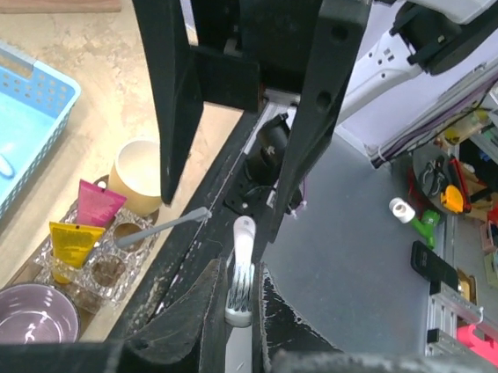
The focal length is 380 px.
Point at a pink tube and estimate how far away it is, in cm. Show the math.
Pixel: (99, 202)
Edges: (78, 201), (114, 215)
Size in the image = √((114 - 78)² + (215 - 201)²) = 39 px
Actual size ≈ 3.8 cm
Depth = focal length × actual size / size in the image = 380 × 3.8 / 39 = 37.0 cm
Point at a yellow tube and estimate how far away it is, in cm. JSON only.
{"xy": [74, 237], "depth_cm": 35.2}
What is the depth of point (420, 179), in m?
0.879
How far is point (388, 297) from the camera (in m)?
0.755
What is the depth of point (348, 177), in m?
0.853
